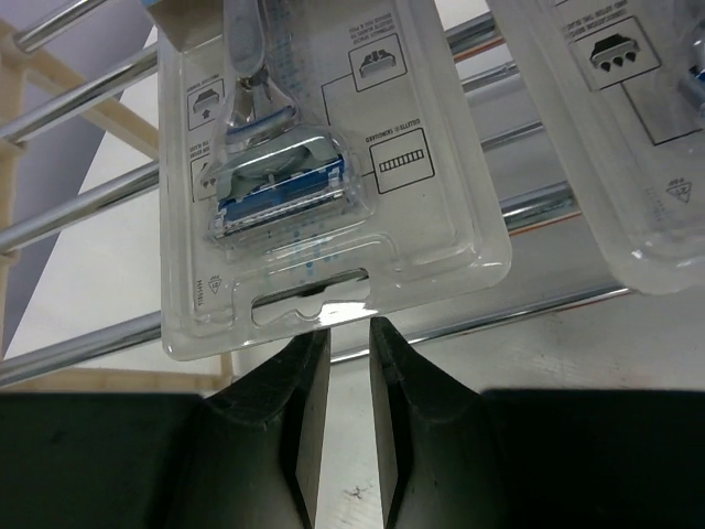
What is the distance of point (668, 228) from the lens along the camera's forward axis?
8.8 cm

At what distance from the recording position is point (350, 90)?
121mm

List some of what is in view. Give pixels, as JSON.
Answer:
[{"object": "chrome rods", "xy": [85, 209]}, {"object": "clear blister pack", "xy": [297, 165]}]

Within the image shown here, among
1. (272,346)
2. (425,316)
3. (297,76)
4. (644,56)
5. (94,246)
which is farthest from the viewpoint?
(94,246)

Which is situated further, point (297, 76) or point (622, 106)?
point (297, 76)

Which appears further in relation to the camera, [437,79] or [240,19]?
[240,19]

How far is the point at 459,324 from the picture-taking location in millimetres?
290

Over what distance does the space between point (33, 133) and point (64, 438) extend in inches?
9.41

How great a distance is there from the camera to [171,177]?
0.140 metres

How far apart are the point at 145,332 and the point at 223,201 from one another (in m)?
0.051

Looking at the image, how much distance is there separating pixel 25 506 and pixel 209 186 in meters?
0.113

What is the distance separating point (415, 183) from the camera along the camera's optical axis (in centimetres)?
10.9

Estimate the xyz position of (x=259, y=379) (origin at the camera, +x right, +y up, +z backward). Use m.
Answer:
(-0.018, -0.024, -0.088)

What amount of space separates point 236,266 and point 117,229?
374mm

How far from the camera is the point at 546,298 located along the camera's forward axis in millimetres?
275

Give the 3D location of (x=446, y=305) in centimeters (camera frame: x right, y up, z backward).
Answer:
(6.6, -2.9, -29.6)

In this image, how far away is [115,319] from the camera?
1.323 feet

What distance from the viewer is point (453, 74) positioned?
11.5cm
